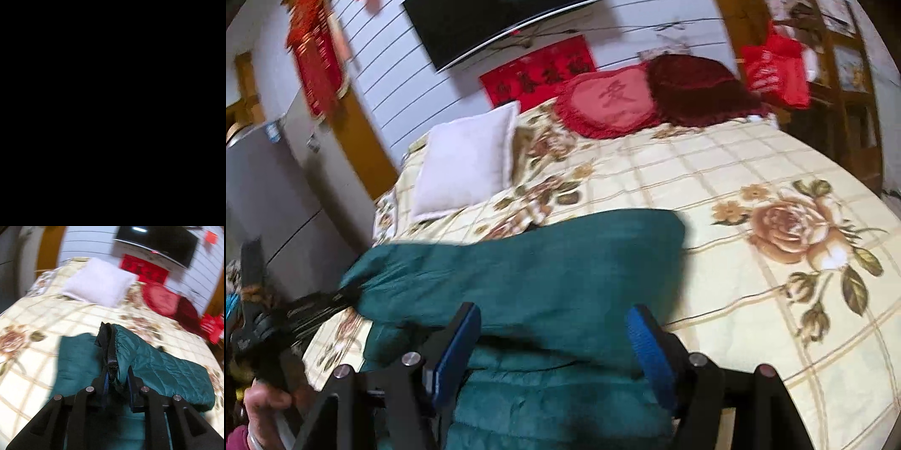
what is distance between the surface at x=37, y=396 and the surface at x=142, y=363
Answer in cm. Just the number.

24.0

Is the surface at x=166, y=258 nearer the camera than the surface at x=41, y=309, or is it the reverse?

surface at x=41, y=309

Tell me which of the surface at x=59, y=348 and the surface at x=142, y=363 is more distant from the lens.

surface at x=59, y=348

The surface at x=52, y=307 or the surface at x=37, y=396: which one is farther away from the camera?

surface at x=52, y=307

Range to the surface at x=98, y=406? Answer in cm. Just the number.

6.3

